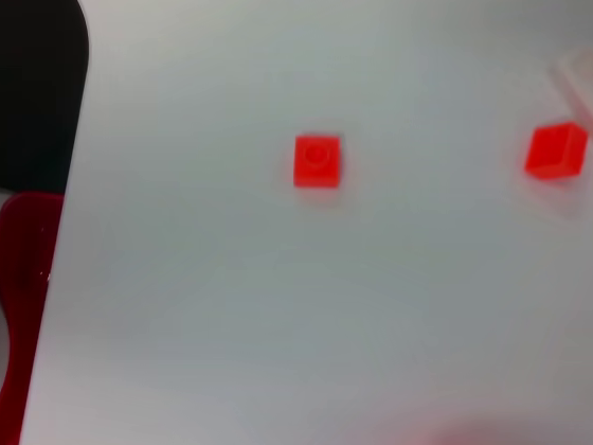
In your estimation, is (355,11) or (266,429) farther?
(355,11)

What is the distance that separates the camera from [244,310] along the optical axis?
218 millimetres

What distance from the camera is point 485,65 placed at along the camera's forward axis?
9.24 inches

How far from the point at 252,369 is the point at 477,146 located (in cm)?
11.0

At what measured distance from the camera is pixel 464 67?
0.770 ft

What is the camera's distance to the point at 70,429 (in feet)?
0.695

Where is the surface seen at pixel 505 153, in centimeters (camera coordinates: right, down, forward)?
(7.4, -2.4, 22.7)

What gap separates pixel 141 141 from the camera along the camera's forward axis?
0.233m

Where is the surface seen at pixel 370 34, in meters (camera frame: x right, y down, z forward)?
(0.027, -0.069, 0.239)

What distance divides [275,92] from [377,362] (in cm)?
10.3

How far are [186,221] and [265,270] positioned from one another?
0.108 feet

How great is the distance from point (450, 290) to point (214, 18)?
0.433ft

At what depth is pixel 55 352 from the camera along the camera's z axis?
0.218 meters

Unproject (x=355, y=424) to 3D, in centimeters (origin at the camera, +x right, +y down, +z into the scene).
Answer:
(1.9, 6.6, 20.9)

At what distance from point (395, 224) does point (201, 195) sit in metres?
0.069

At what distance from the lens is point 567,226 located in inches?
8.68

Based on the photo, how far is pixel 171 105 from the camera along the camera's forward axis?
23.6 cm

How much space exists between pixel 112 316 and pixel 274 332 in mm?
56

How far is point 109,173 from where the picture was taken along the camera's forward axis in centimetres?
23.1

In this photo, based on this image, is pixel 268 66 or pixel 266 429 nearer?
pixel 266 429

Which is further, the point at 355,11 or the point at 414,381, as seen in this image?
the point at 355,11
